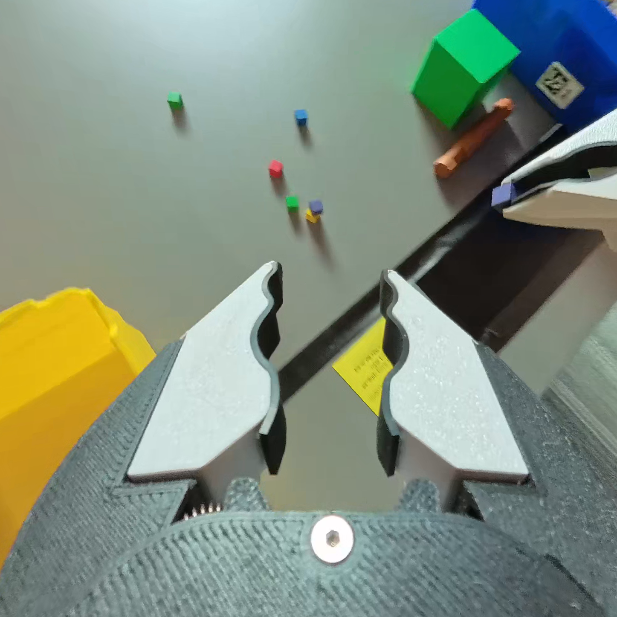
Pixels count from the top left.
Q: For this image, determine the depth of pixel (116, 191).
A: Somewhere near 31.4 centimetres.
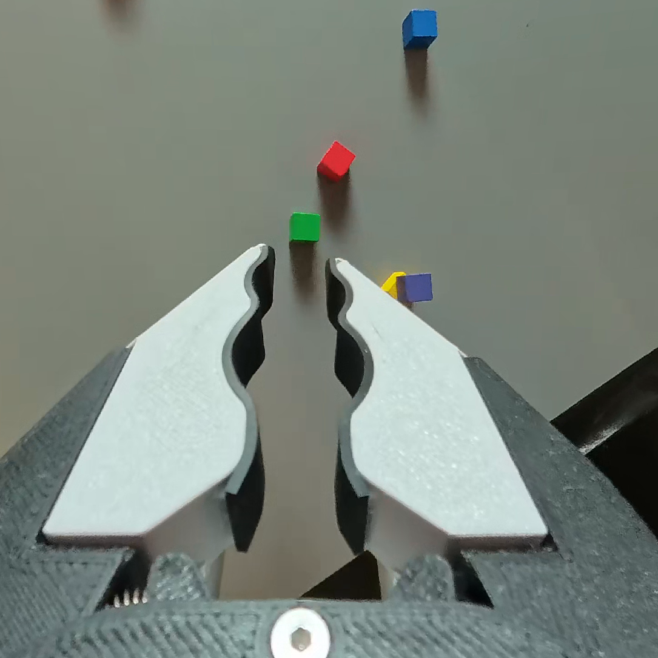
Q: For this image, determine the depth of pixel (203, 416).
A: Somewhere near 8.1 centimetres.
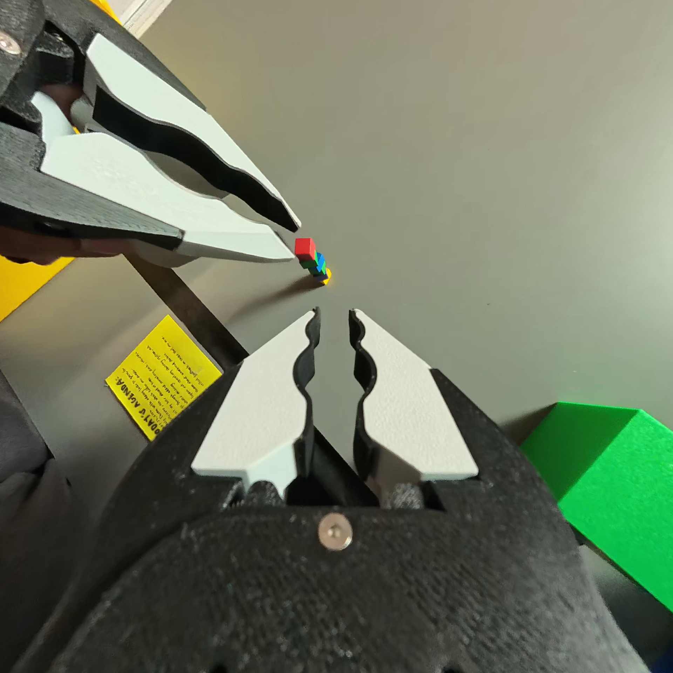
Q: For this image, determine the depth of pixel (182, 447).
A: Somewhere near 6.8 centimetres.
